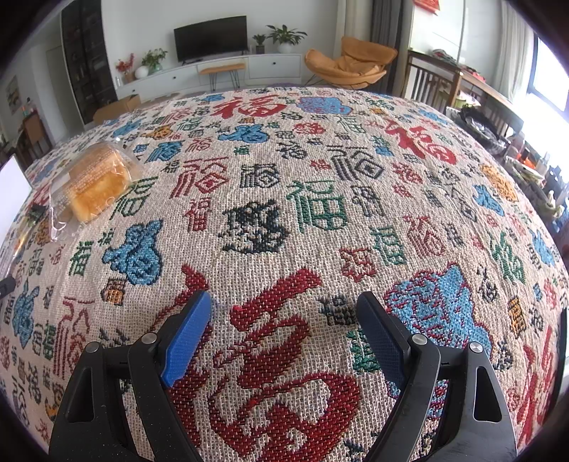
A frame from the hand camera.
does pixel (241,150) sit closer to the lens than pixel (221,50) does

Yep.

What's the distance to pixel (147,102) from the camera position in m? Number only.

1.939

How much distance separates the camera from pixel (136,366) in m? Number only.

0.050

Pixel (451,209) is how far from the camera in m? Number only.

0.162

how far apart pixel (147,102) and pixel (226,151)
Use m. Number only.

2.795

